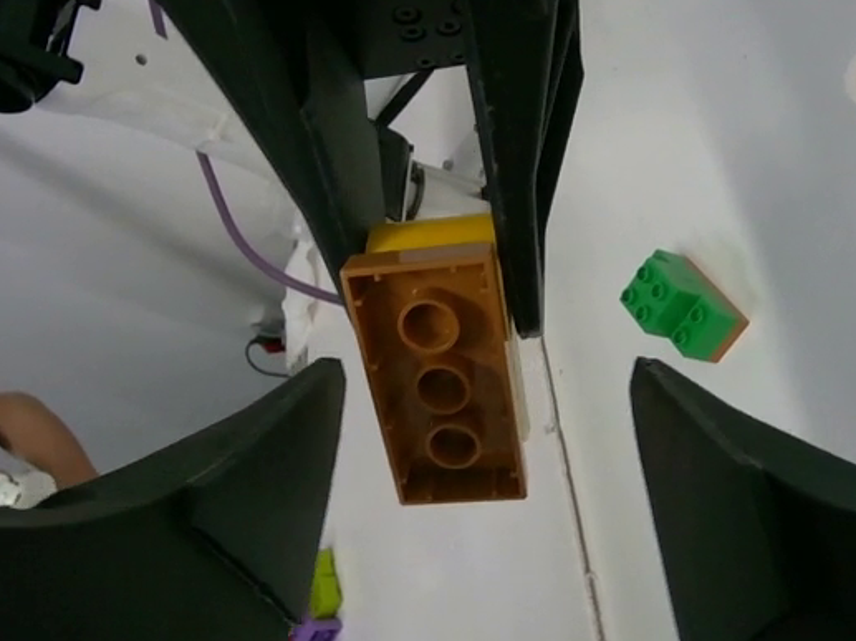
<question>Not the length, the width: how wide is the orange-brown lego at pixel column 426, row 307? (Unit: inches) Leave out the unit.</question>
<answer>1.2</answer>
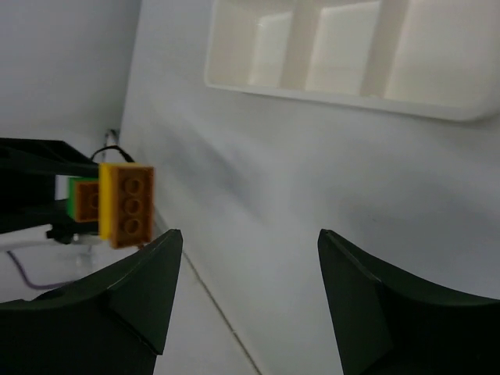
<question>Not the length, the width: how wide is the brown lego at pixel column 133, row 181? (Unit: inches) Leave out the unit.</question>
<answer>1.2</answer>
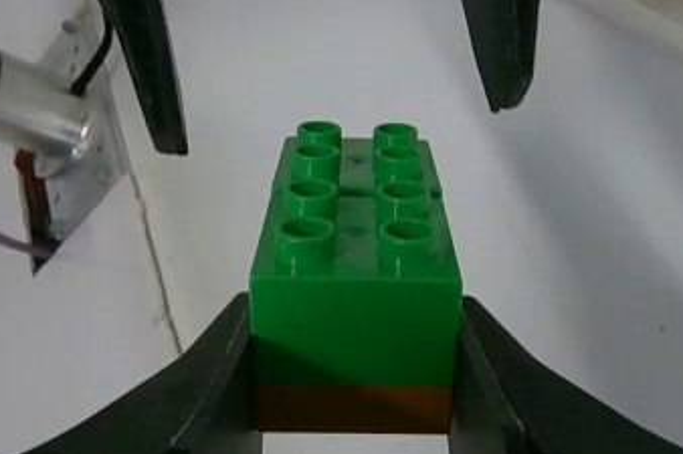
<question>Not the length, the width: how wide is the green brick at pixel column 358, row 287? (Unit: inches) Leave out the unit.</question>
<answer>1.2</answer>
